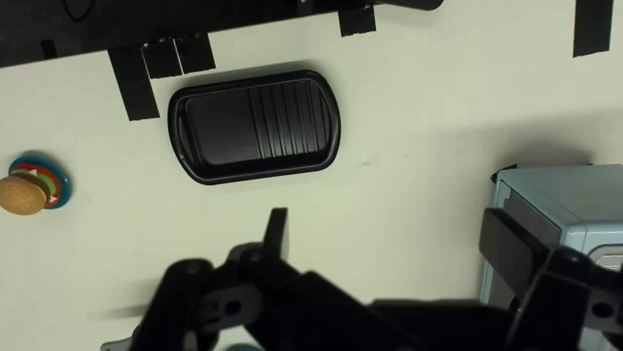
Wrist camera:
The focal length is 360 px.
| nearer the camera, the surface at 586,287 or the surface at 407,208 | The surface at 586,287 |
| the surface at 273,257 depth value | 4.6 in |
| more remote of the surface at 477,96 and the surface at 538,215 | The surface at 477,96 |
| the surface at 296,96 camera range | 20.9 in |
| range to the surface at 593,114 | 21.5 in |
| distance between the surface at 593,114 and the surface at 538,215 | 8.6 in |
